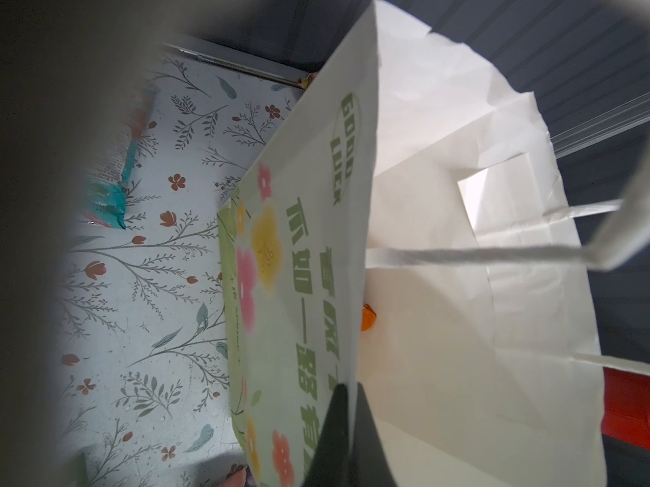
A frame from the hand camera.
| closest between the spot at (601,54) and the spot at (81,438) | spot at (81,438) |
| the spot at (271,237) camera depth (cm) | 14.8 |
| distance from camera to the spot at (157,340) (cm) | 28.5 |
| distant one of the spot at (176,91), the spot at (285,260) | spot at (176,91) |
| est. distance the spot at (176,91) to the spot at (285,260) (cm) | 30.0 |
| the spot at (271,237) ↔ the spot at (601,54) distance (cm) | 57.4 |
